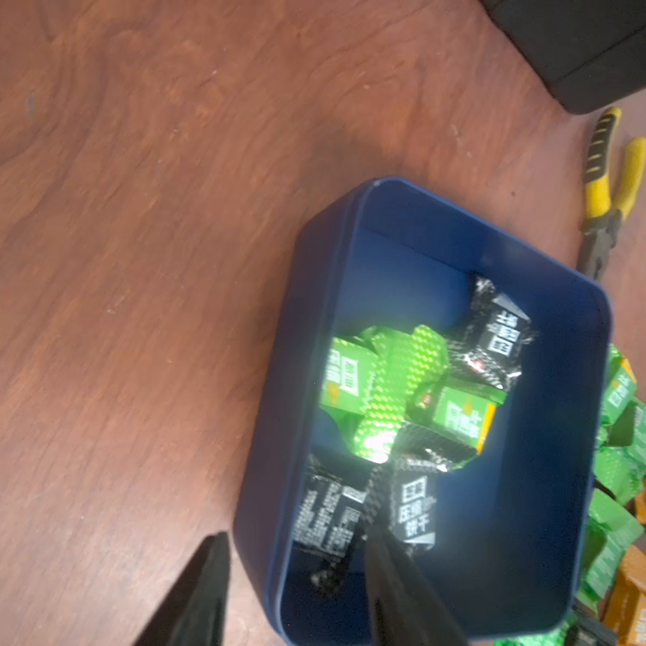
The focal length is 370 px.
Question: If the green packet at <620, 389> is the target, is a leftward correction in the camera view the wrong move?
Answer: yes

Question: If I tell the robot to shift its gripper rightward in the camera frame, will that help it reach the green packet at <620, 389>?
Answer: yes

